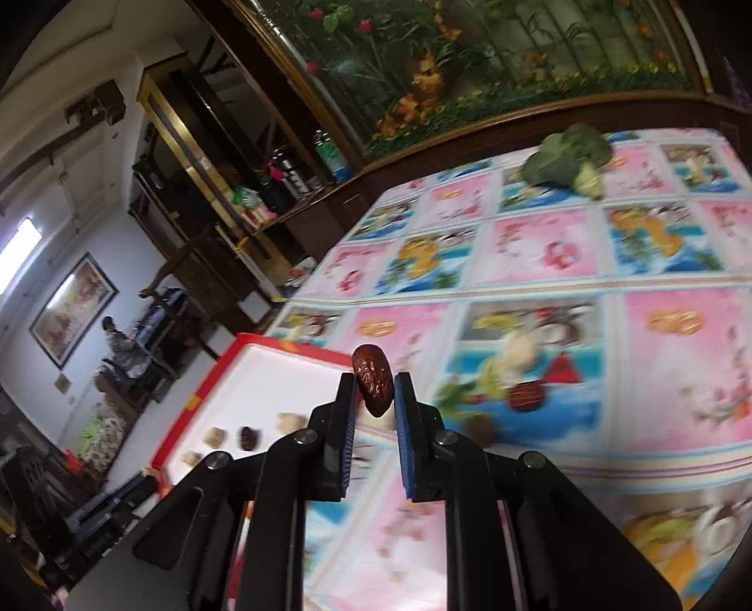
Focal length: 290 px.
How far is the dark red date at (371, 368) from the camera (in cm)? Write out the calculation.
Real span ≈ 3.1 cm
Edges: (363, 344), (386, 412)
Apparent span = √((386 - 363)² + (412 - 344)²) = 72 px
Distance from the camera = focal length · real span / apparent span = 290 · 3.1 / 72 = 12.5 cm
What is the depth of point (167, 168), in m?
2.739
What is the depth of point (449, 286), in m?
0.292
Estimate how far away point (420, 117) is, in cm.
106.5
